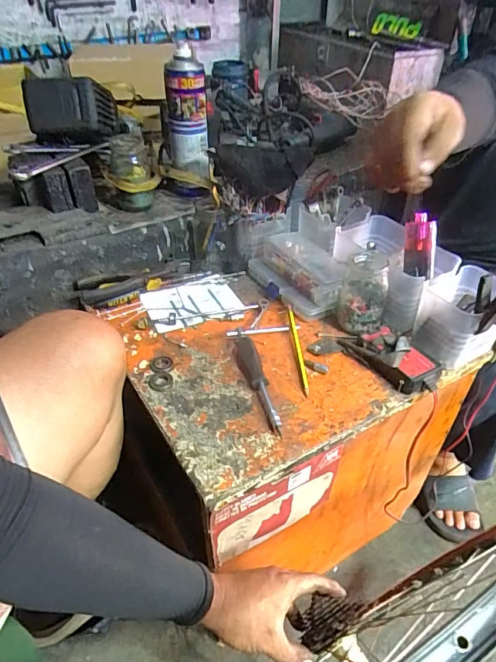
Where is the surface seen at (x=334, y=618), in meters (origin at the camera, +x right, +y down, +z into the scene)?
(0.101, 0.333, 0.501)

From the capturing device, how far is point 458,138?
1.461ft

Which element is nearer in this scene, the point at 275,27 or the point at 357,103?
the point at 357,103

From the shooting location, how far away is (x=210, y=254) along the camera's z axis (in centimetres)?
79.9

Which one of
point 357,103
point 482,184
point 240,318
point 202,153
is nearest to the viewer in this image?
point 240,318

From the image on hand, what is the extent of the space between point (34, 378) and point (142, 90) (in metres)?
0.80

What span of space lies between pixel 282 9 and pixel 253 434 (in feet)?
4.54

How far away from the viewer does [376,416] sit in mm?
550

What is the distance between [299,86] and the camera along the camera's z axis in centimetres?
107.8

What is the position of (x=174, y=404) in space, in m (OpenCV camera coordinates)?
(-0.091, 0.092, 0.559)

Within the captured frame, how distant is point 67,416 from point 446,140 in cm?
46.1

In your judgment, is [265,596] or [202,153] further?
[202,153]

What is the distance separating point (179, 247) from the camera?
31.57 inches

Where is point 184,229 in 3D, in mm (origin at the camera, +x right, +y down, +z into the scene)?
(-108, -169, 795)

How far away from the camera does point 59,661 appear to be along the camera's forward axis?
0.72 m

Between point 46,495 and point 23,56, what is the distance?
1103 mm

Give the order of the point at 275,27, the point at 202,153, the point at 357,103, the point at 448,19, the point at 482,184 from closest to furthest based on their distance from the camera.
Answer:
the point at 202,153 → the point at 482,184 → the point at 357,103 → the point at 448,19 → the point at 275,27

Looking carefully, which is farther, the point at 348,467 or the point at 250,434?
the point at 348,467

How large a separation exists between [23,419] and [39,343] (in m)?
0.08

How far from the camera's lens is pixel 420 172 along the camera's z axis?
0.44 meters

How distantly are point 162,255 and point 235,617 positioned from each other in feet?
1.83

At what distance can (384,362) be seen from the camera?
0.58 meters

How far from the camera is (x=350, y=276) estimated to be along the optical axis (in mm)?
656
